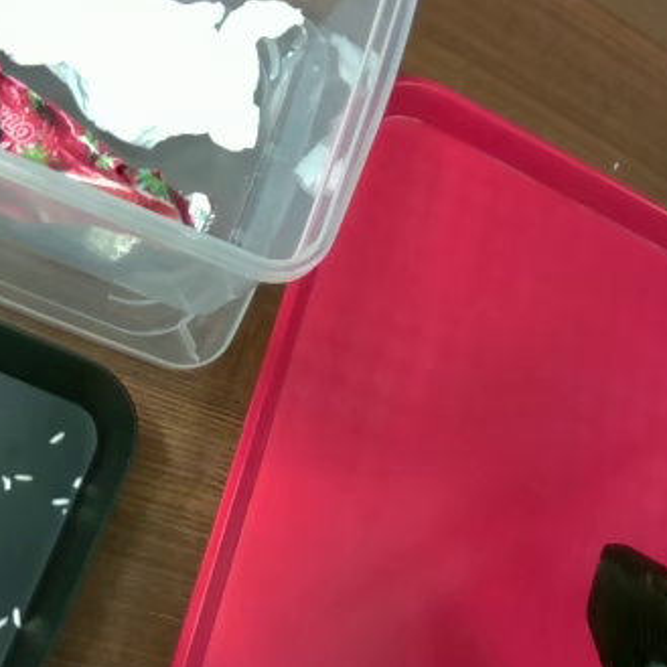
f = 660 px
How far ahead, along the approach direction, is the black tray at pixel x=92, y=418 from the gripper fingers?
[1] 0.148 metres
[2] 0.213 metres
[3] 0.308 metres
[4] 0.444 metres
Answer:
[1]
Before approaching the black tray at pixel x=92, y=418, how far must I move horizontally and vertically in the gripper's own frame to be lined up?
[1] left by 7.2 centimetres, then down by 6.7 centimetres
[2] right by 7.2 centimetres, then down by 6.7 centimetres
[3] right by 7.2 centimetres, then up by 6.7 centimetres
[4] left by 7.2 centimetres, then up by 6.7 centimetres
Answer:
[1]
